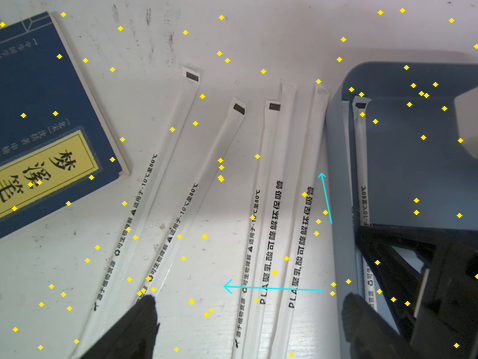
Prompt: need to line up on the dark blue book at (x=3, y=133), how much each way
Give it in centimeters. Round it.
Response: 18 cm to the left and 4 cm up.

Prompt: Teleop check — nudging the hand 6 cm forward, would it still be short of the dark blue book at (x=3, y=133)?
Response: yes

